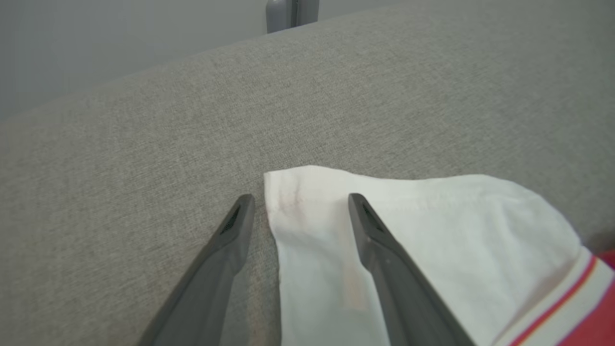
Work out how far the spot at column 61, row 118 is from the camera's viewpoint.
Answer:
13.8 cm
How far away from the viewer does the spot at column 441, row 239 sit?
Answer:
12.3 cm
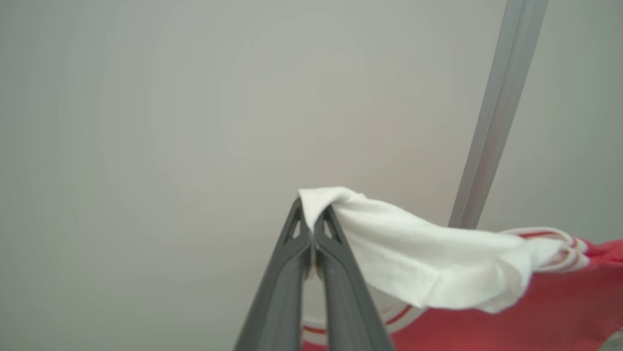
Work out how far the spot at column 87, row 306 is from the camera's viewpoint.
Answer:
35.5 cm
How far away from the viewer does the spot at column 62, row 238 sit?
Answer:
31.3 cm
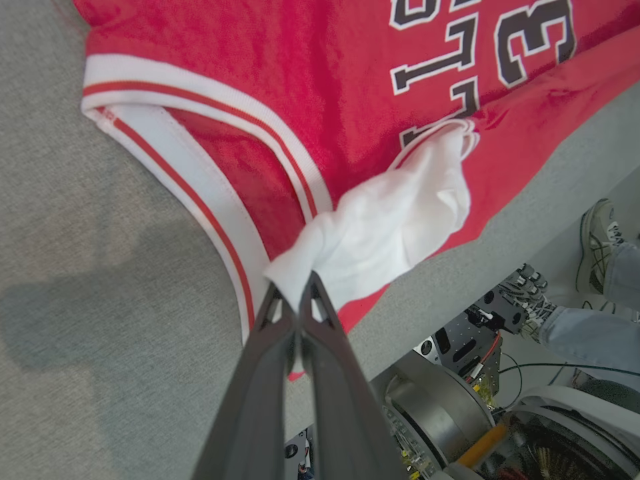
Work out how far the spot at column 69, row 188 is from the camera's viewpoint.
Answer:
12.8 cm
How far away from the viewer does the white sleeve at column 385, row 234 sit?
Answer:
14.5 cm
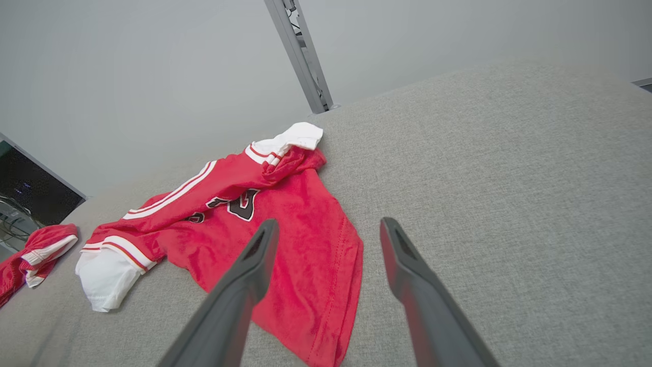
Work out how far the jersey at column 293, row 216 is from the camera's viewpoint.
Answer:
24.3 cm
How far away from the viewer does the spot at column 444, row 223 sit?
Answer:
20.9 cm
